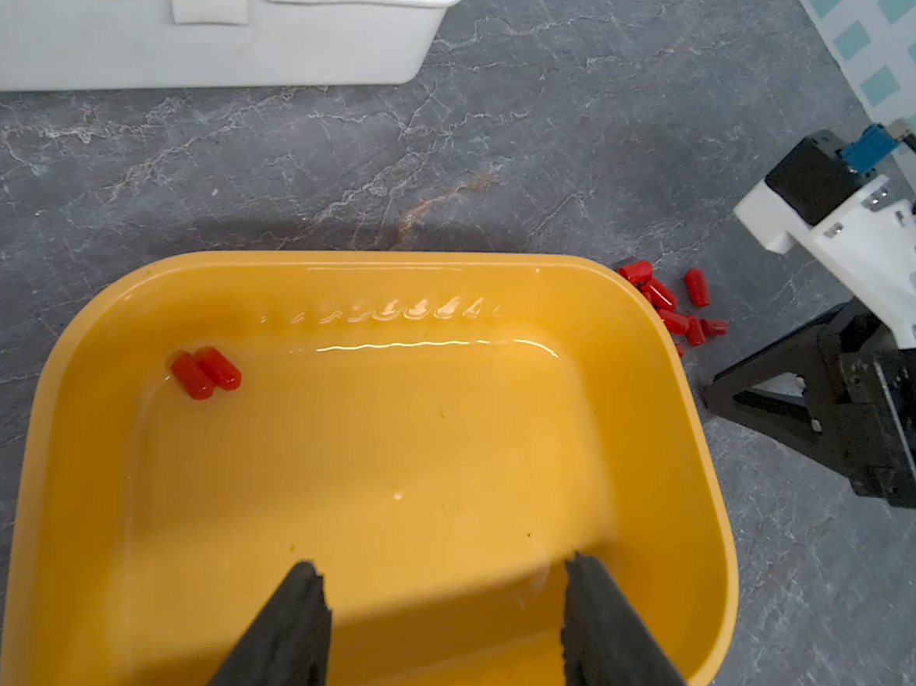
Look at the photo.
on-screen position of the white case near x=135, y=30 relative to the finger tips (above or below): above
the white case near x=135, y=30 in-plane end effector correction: left: 5.3 in, up: 3.2 in
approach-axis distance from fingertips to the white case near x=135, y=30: 7.7 in
